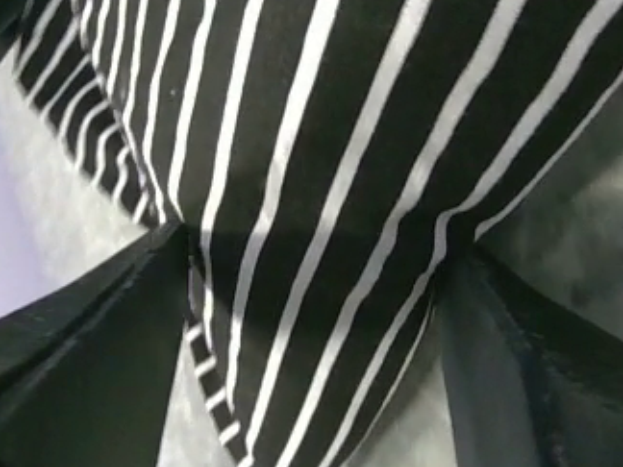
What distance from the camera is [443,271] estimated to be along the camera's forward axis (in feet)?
0.448

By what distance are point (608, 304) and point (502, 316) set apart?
0.034m

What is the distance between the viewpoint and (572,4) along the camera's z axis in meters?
0.080

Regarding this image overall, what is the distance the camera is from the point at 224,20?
0.112m

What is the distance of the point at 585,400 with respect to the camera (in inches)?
2.67

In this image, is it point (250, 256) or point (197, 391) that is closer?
point (250, 256)

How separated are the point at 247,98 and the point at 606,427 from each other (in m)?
0.073

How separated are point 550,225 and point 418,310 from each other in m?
0.028

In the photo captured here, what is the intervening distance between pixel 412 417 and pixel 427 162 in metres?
0.103

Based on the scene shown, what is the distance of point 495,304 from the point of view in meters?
0.103

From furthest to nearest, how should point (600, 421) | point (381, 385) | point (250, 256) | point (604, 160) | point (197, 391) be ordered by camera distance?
point (197, 391)
point (381, 385)
point (250, 256)
point (604, 160)
point (600, 421)

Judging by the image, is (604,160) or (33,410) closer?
(33,410)

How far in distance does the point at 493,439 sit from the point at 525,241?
0.149ft

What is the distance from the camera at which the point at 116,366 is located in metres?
0.108

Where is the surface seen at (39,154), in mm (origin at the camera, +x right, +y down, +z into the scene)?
(-179, -52, 501)

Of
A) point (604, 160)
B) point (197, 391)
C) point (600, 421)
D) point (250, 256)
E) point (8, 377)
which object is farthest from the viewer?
point (197, 391)

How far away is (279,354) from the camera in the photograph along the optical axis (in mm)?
148

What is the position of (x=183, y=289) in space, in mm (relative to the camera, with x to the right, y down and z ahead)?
(-24, 10, 148)

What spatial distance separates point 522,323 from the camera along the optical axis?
0.312ft

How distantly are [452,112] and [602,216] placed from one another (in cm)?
3.7

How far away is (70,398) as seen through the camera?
0.298 feet

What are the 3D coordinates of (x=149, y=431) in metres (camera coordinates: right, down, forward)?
(-0.026, 0.032, 0.127)

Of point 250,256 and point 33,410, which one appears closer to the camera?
point 33,410
